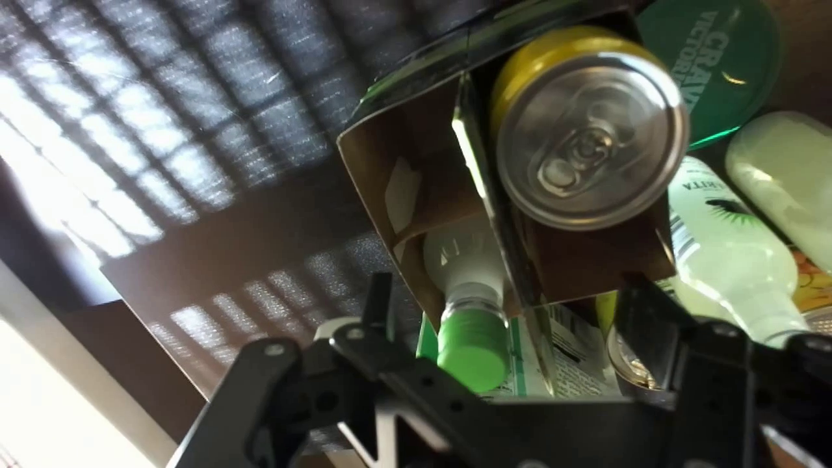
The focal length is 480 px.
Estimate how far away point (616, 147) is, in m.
0.138
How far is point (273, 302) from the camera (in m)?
0.378
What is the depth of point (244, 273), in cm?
36.6
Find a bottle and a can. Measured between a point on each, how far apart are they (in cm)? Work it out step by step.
Bottle: pixel (735, 283), depth ≈ 19.8 cm
Can: pixel (590, 130), depth ≈ 13.6 cm
Difference across the image ≈ 9.6 cm
Depth difference = 19.8 − 13.6 = 6.2 cm
Total distance = √(difference across the image² + depth difference²) = √(9.6² + 6.2²) = 11.4 cm
